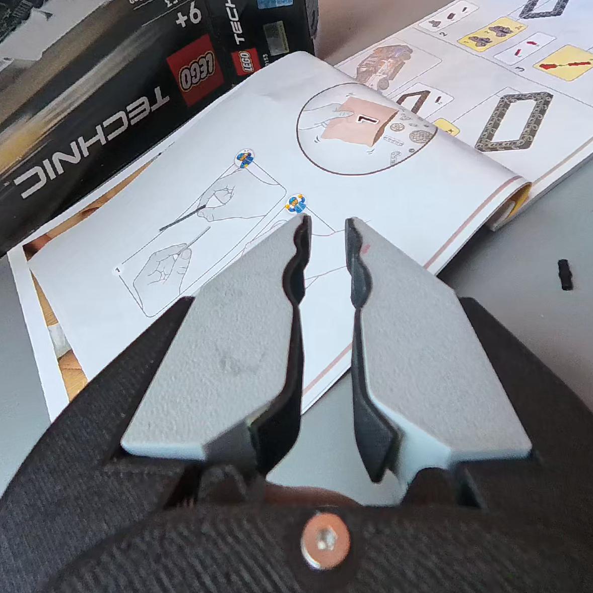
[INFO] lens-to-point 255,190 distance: 23.8 centimeters
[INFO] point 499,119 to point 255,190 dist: 16.7 centimeters
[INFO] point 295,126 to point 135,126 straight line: 12.5 centimeters
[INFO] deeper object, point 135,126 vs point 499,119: point 135,126
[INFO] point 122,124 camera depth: 28.2 centimeters
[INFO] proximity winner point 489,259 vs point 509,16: point 489,259
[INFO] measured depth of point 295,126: 24.2 centimeters
